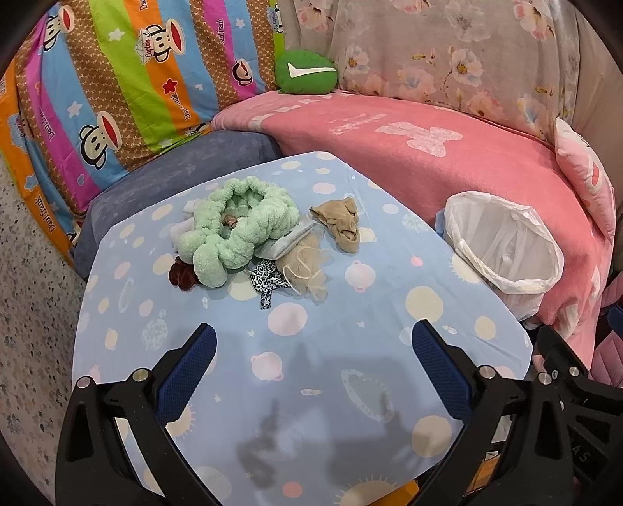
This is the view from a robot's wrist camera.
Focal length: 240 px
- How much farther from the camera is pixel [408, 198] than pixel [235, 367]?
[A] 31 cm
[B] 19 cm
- [A] 31 cm
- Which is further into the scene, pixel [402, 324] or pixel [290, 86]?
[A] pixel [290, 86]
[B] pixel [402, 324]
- [A] pixel [290, 86]
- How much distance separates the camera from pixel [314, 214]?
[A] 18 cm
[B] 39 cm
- [B] 39 cm
